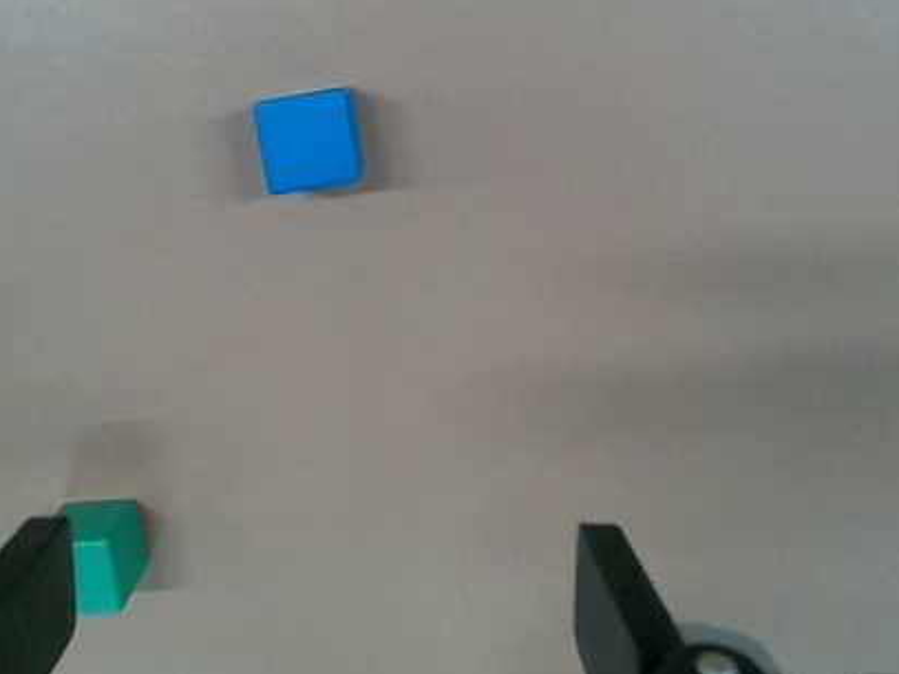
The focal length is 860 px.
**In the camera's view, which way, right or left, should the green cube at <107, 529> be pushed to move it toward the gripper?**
right

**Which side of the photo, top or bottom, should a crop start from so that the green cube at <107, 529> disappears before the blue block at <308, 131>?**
bottom

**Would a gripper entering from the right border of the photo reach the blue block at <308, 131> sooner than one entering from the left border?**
no

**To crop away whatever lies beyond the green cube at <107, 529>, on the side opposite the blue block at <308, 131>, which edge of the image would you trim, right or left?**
left

